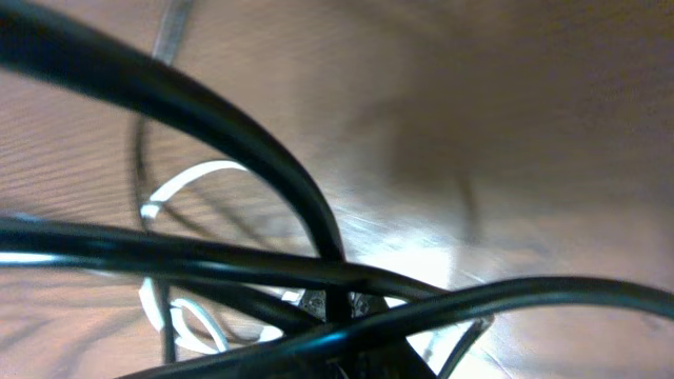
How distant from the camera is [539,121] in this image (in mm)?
134

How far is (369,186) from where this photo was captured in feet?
0.501

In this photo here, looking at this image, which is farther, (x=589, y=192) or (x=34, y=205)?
(x=34, y=205)

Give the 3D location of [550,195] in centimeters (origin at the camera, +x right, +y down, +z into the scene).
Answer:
(8.6, 0.3, 13.5)

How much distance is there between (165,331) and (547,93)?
0.216 metres

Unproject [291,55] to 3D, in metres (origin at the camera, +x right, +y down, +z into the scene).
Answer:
(-0.019, -0.060, 0.156)

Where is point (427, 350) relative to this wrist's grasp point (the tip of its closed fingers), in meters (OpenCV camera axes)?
(0.043, 0.039, 0.060)

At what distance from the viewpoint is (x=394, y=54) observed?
5.69 inches

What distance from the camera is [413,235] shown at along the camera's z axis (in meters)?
0.150

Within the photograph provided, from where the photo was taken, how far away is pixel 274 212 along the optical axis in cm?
16.5

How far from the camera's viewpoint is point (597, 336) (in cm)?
13.6

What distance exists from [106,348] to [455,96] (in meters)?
0.234

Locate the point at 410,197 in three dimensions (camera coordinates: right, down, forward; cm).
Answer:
(3.3, 0.4, 14.9)

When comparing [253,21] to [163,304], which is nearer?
[253,21]

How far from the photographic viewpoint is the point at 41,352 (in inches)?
8.38

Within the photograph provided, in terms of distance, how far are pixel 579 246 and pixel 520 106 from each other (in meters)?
0.060

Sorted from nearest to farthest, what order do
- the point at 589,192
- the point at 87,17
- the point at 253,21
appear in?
the point at 589,192 < the point at 253,21 < the point at 87,17

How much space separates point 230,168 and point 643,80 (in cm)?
17.3

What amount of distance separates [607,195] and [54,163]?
0.905 feet

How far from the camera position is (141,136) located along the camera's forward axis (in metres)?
0.180

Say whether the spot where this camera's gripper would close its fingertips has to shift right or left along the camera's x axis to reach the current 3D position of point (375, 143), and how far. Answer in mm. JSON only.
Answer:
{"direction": "right", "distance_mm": 18}

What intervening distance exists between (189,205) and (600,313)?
190mm

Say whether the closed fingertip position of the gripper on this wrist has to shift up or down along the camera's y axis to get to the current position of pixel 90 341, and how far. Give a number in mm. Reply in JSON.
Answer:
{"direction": "down", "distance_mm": 57}

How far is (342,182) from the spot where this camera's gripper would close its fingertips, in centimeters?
7.1

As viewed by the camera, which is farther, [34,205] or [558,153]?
[34,205]

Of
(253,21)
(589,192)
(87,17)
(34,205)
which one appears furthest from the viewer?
(34,205)

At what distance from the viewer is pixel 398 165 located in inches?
5.85
